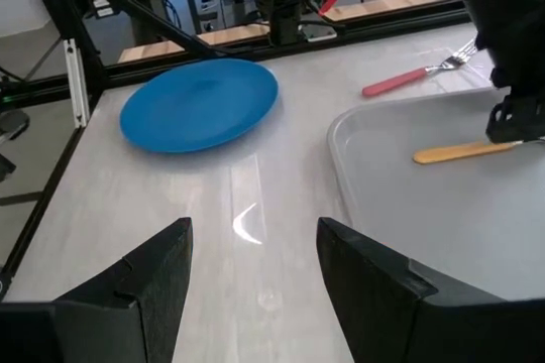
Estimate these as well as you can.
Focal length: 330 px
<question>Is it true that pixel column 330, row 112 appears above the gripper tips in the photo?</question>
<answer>yes</answer>
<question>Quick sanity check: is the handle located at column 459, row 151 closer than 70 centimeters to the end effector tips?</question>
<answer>yes</answer>
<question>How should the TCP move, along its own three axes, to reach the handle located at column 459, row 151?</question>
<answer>right: 23.7 centimeters; down: 3.8 centimeters; forward: 24.8 centimeters</answer>
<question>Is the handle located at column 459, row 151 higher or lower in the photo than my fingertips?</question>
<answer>higher</answer>
